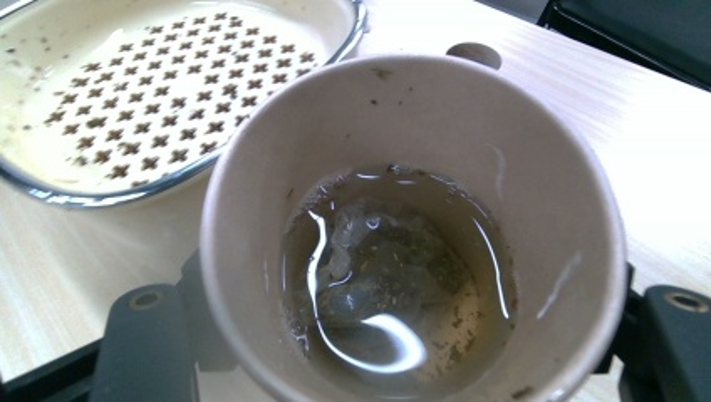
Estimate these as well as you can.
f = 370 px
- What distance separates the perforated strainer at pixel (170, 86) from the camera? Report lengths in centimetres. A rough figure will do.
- 16 cm
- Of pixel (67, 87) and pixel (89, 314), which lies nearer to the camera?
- Pixel (67, 87)
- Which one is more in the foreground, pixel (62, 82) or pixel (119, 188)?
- Pixel (119, 188)
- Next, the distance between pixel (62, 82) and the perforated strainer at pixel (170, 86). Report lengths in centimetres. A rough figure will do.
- 5 cm
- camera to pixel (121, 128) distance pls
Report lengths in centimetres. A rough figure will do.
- 15 cm
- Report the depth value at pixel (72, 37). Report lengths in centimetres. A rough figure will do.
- 17 cm
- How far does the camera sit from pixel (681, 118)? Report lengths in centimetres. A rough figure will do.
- 28 cm
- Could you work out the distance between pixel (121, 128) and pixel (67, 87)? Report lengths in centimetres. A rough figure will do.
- 4 cm
